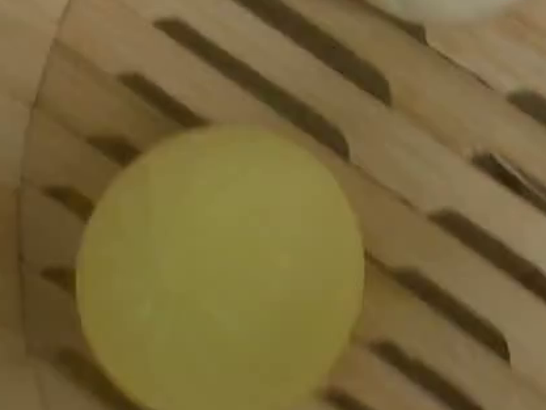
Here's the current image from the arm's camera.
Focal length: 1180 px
Tell me how far into the scene the point at <379, 50> sits, measured from the camera.
A: 35.6 cm B: 24.2 cm
-> B
Find the distance between the point at <32, 169> and the camera.
A: 25.9 cm B: 18.2 cm C: 12.8 cm
-> A
In this picture, how far from the camera is the point at <153, 80>?
A: 8.7 cm B: 25.6 cm C: 5.1 cm D: 14.9 cm
-> B
How far away does the point at <363, 270> sit from the point where this was shot?
A: 21.6 cm B: 12.5 cm C: 37.6 cm D: 65.3 cm
-> A
What is the distance between the camera and the point at <532, 360>?
A: 77.6 cm B: 12.0 cm C: 22.4 cm D: 41.7 cm
-> C
What's the spatial distance between the point at <153, 80> and the point at <363, 270>?
A: 3.3 cm B: 6.8 cm C: 28.2 cm D: 13.8 cm
-> B
Q: distance between the point at <379, 50> and the point at <532, 360>?
A: 7.0 cm B: 3.5 cm
-> A
